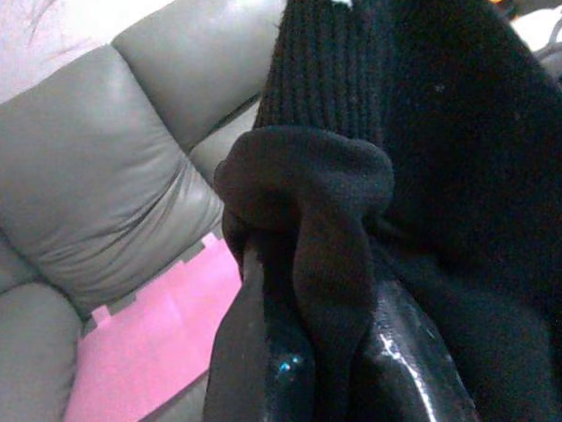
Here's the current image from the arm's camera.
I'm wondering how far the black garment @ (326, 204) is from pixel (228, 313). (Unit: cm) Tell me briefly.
2.7 centimeters or so.
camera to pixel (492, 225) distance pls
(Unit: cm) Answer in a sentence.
Its depth is about 8.7 centimeters.
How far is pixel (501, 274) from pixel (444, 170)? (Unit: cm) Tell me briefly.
Straight line: 2.7 centimeters.
